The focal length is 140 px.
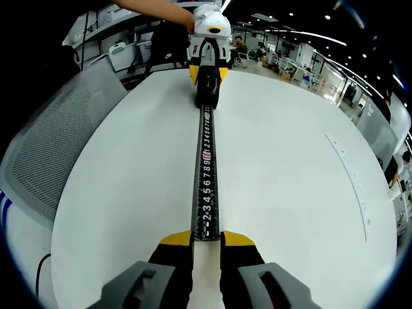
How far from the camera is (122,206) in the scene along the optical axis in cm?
13.4

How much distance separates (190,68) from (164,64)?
3.352ft

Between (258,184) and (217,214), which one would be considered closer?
(217,214)

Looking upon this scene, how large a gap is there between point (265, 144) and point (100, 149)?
11.19 inches

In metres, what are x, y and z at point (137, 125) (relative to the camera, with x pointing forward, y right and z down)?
(0.225, -0.131, -0.072)

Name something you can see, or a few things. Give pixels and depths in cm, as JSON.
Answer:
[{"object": "blade", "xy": [206, 174], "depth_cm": 15.7}, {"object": "case", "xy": [206, 87], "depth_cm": 23.7}]

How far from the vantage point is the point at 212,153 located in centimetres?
17.8

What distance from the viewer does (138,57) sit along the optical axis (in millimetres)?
921

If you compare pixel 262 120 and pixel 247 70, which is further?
pixel 247 70

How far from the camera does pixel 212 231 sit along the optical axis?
4.50 inches

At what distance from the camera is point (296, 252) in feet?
0.353

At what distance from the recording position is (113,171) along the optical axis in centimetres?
16.2

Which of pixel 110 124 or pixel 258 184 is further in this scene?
pixel 110 124

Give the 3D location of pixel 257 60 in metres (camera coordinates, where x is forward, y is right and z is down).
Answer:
(3.926, 1.956, -4.076)

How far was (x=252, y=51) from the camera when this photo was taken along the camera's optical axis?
146.40 inches

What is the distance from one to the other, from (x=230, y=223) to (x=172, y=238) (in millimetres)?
68

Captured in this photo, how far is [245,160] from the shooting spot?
18.2cm

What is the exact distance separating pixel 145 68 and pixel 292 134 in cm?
125.3
